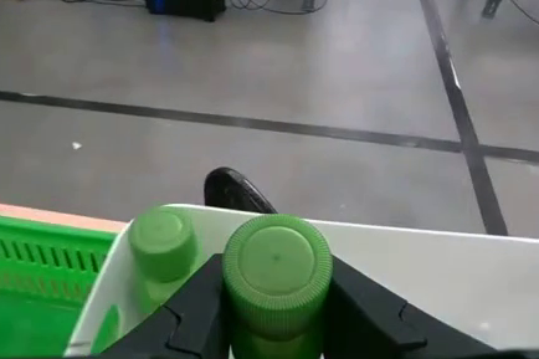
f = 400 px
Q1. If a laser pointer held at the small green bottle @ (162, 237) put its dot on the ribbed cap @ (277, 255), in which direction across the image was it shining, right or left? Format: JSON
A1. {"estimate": "right"}

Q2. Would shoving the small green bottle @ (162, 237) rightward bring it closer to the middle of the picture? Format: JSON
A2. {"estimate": "yes"}

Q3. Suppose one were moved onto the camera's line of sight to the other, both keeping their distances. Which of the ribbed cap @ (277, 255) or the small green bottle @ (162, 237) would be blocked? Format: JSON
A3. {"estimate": "the small green bottle"}

